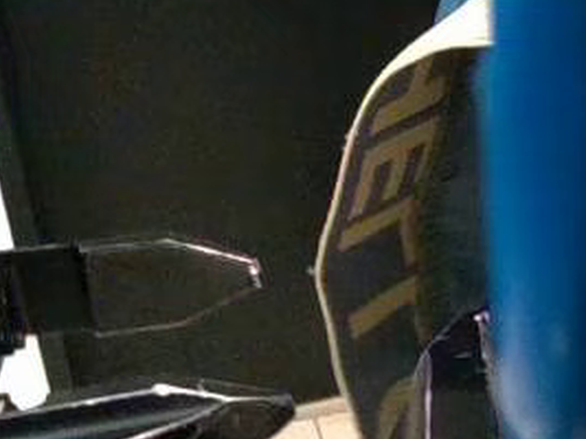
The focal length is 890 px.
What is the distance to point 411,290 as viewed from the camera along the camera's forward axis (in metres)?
0.137

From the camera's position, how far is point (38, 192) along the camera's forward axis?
51.75 inches

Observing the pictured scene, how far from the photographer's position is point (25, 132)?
50.44 inches

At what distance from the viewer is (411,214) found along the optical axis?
0.435ft
